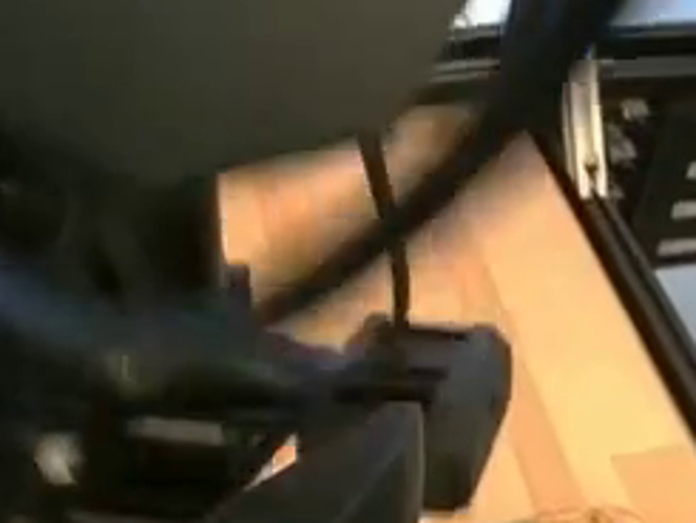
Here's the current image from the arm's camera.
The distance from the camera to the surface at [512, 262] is 0.536 meters.
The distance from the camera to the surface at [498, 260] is 0.537 meters.
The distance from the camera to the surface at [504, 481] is 0.427 meters.
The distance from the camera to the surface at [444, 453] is 0.174 meters.
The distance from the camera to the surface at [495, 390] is 0.183 meters.
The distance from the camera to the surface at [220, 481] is 0.187 meters.
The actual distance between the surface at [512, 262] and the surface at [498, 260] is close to 0.009 meters.
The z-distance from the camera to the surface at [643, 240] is 0.755 meters.
